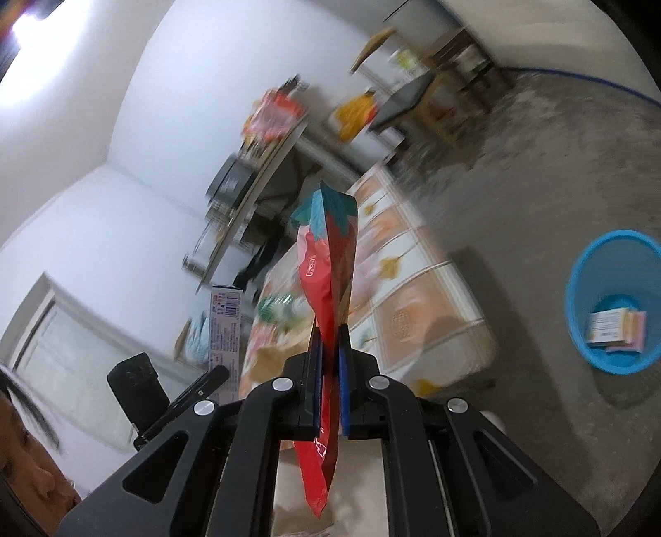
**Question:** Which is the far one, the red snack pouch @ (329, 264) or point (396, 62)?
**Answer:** point (396, 62)

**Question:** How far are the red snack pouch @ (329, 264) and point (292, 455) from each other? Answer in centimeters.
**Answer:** 35.0

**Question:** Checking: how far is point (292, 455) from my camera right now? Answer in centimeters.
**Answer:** 30.1

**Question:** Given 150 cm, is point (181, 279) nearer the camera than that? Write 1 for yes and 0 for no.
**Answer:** 0

